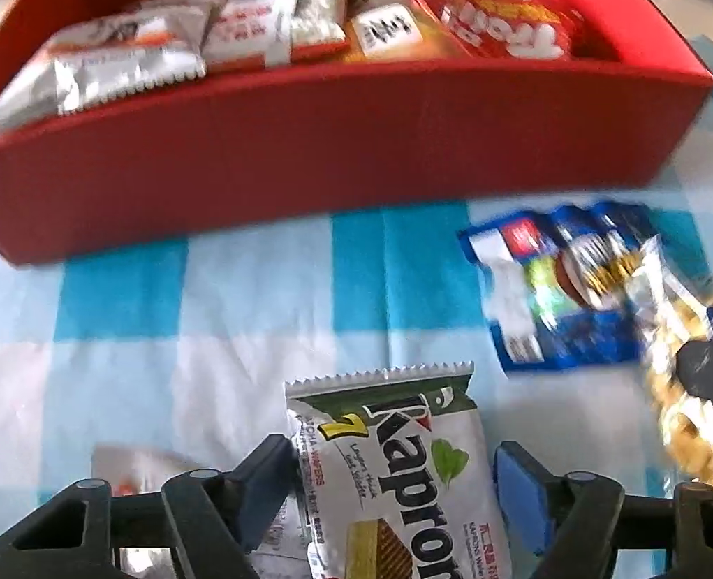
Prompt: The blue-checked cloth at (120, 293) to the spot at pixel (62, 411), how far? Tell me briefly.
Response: Straight line: 49mm.

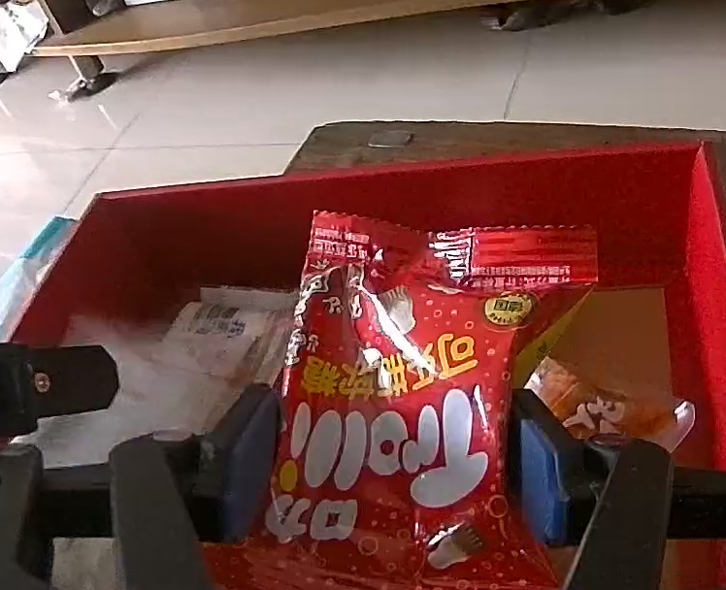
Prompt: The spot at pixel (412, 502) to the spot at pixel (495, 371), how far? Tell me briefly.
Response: Straight line: 28mm.

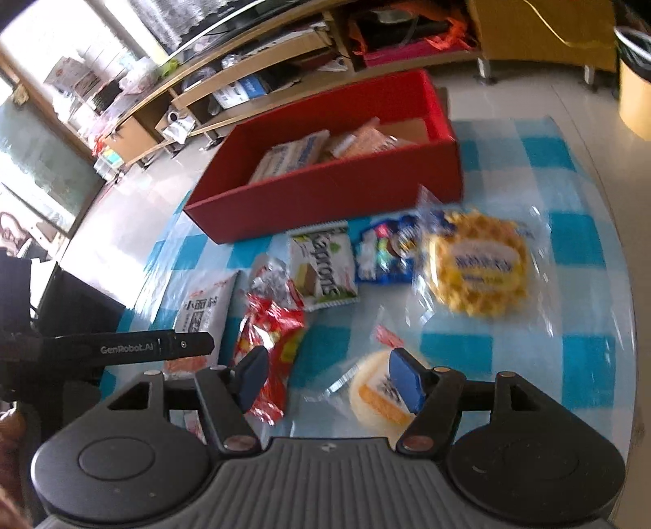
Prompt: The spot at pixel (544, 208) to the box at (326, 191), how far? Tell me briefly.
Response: Straight line: 202mm.

